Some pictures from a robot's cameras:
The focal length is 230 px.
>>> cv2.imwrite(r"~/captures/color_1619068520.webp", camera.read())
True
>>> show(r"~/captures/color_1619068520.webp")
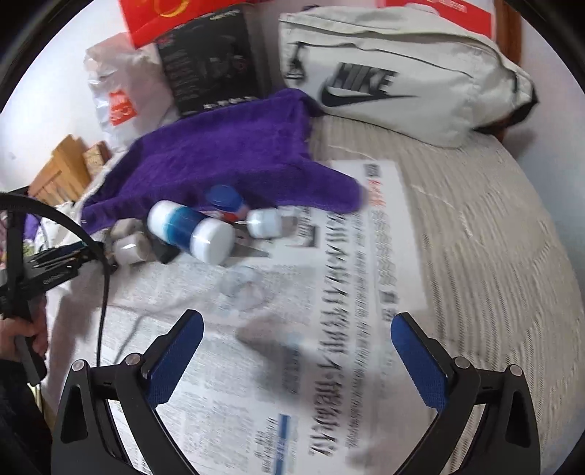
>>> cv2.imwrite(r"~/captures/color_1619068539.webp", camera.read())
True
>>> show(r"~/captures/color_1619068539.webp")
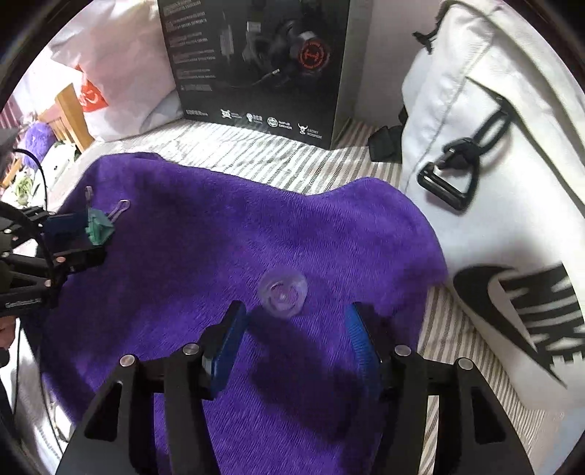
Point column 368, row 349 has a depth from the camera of three inches.
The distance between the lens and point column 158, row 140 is nine inches.
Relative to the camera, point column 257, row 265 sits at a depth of six inches.
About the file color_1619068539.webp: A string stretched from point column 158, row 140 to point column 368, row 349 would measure thirteen inches.
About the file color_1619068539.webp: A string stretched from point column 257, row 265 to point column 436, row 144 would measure five inches.
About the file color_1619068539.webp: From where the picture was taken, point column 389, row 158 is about eight inches away.
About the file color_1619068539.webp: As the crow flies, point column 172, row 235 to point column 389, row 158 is eight inches.
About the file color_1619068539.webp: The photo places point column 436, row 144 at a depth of four inches.
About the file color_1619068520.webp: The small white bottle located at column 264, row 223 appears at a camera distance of seven inches.
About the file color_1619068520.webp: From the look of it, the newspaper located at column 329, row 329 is five inches from the camera.
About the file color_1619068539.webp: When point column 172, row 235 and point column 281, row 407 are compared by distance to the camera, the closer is point column 281, row 407.
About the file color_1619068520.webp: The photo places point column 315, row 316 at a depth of five inches.
